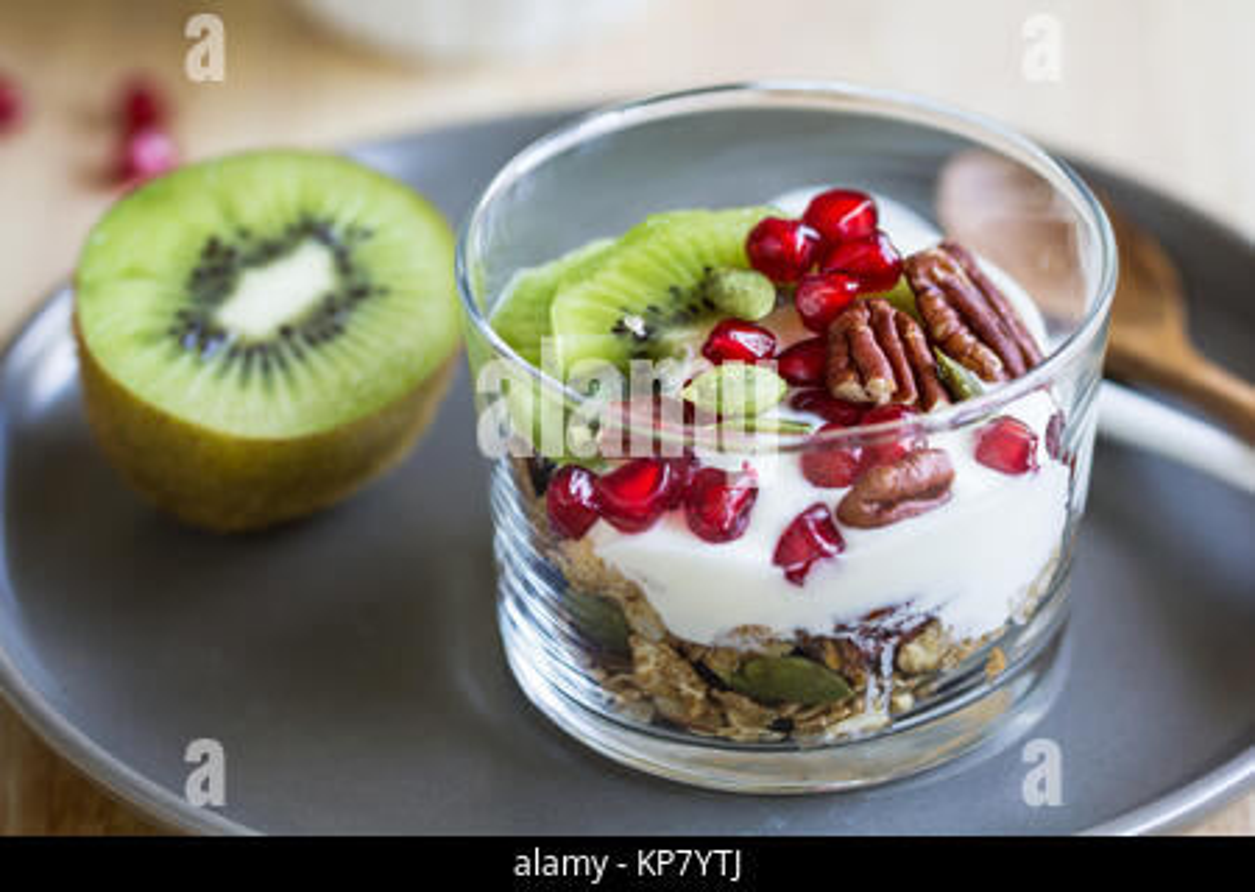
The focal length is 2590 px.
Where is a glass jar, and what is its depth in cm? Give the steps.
Location: (893, 586)
Opposite edges: (771, 787), (815, 85)
Size in pixels = √((815 − 771)² + (787 − 85)²) = 703 px
True size ≈ 9.0 cm
Distance from the camera = focal length × true size ÷ size in pixels = 2590 × 9.0 ÷ 703 = 33.2 cm
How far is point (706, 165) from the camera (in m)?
0.389
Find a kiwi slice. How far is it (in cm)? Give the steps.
Location: (263, 333)
Opposite edges: (101, 444), (439, 213)
Size in pixels = √((439 − 101)² + (444 − 213)²) = 409 px
True size ≈ 6.0 cm
Distance from the camera = focal length × true size ÷ size in pixels = 2590 × 6.0 ÷ 409 = 38.0 cm
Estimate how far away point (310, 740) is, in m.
0.343
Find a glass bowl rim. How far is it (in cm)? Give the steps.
Location: (818, 96)
Opposite edges: (489, 185), (1114, 268)
Size in pixels = √((1114 − 489)² + (268 − 185)²) = 630 px
True size ≈ 8.9 cm
Distance from the camera = focal length × true size ÷ size in pixels = 2590 × 8.9 ÷ 630 = 36.6 cm
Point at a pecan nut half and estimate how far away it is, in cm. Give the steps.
Location: (969, 313)
Opposite edges: (918, 255), (1019, 374)
Size in pixels = √((1019 − 918)² + (374 − 255)²) = 156 px
True size ≈ 2.0 cm
Distance from the camera = focal length × true size ÷ size in pixels = 2590 × 2.0 ÷ 156 = 33.2 cm
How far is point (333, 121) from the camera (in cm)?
50.3
